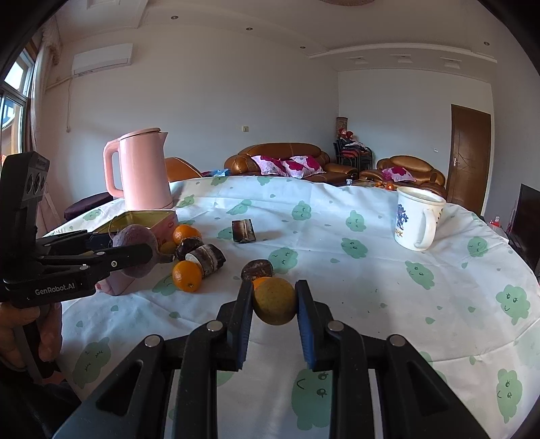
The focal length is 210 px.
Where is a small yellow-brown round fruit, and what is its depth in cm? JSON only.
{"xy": [275, 303], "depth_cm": 10.1}
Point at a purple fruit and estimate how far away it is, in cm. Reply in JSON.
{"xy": [135, 232], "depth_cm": 15.8}
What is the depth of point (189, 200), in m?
0.547
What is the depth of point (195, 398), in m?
0.039
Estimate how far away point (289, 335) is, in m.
0.174
